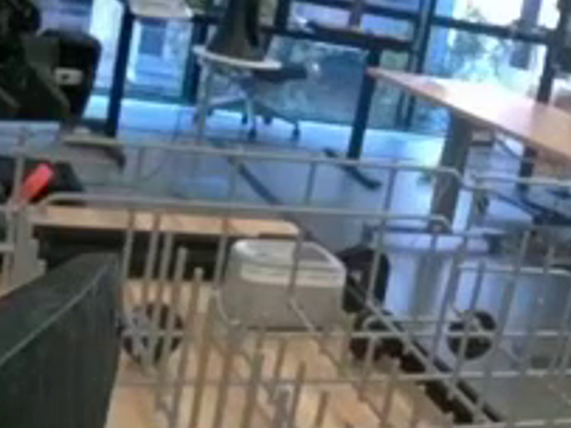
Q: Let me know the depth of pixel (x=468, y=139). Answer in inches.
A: 165
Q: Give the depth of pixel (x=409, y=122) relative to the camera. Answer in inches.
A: 195
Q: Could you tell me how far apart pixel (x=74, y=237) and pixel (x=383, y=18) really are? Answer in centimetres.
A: 432
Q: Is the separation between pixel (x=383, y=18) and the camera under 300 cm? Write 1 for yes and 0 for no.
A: 0
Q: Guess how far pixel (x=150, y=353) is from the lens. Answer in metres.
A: 0.66
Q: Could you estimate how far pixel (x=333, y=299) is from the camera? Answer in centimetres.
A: 76
